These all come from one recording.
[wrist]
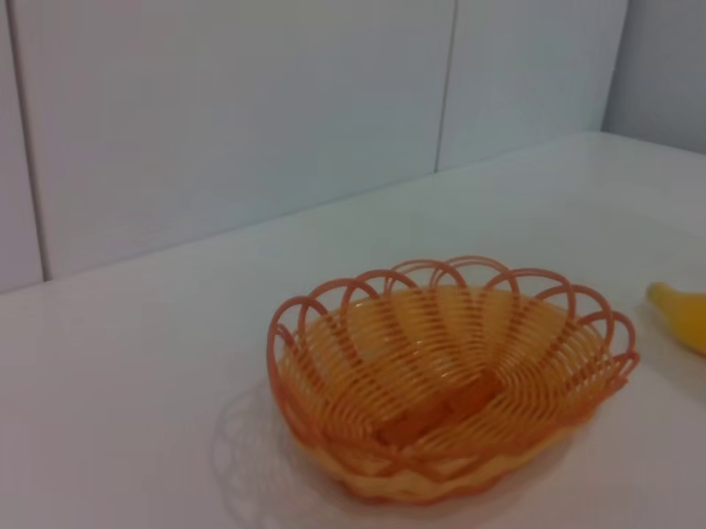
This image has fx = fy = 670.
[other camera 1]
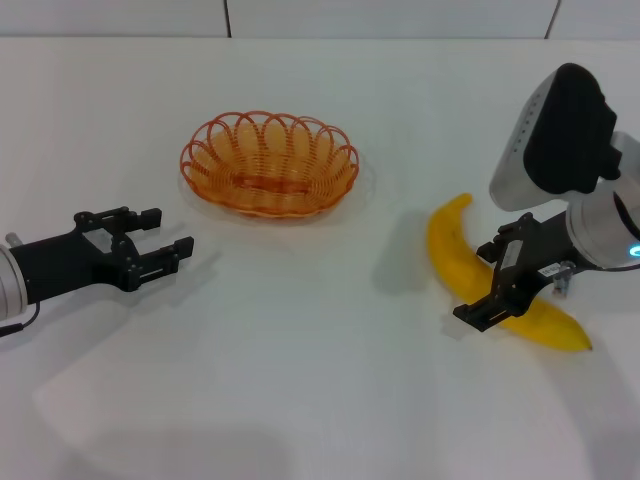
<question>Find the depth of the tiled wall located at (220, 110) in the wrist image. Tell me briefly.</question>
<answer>Depth: 45.4cm.</answer>
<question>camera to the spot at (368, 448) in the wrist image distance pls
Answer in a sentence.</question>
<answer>The camera is 21.9cm from the spot at (368, 448) in the wrist image.</answer>
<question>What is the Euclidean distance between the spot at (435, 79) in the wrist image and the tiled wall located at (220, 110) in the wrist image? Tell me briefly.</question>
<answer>About 23.8cm, straight-line.</answer>
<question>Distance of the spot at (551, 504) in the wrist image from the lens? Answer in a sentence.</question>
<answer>It's 26.5cm away.</answer>
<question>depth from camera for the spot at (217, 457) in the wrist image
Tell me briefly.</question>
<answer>About 27.9cm.</answer>
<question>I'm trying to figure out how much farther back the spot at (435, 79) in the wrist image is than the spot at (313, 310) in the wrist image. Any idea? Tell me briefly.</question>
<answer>by 29.6cm</answer>
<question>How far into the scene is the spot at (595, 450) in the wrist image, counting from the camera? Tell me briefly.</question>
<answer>Maybe 29.6cm.</answer>
